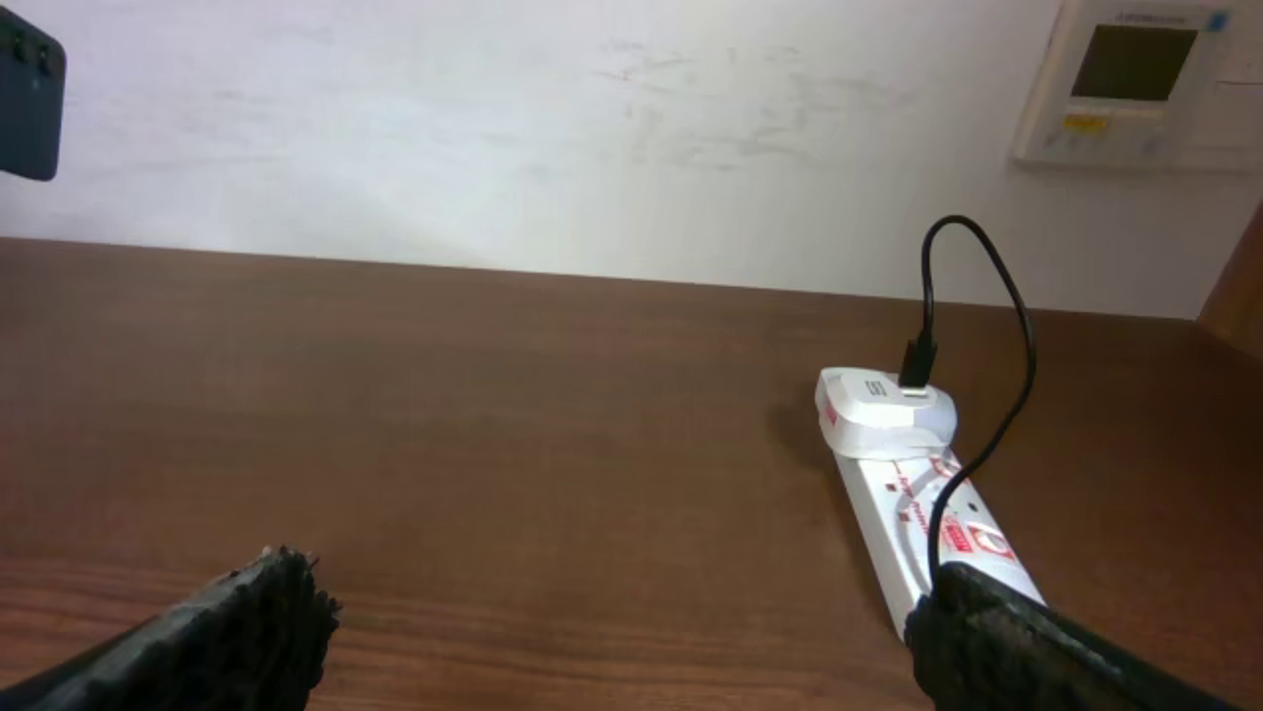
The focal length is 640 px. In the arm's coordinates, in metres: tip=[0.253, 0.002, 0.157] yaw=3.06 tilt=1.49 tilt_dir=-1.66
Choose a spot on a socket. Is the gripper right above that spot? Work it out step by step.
Socket: pixel (918, 492)
Where the gripper would land: below the picture
Error right in the picture ≈ 0.160 m
Error up in the picture ≈ 0.192 m
Picture right, in the arm's axes = (cos(yaw), sin(yaw)) = (cos(3.06), sin(3.06)) = (-0.997, 0.082)
Picture up, in the arm's axes = (-sin(yaw), cos(yaw)) = (-0.082, -0.997)
Move = error right * picture right + error up * picture up = 0.160 * (-0.997, 0.082) + 0.192 * (-0.082, -0.997) = (-0.175, -0.178) m
New position = tip + move = (0.253, 0.002) + (-0.175, -0.178) = (0.078, -0.176) m
Length of the move = sqrt((-0.175)^2 + (-0.178)^2) = 0.250 m
Lined up (within 0.02 m)? 0.250 >= 0.02, so no
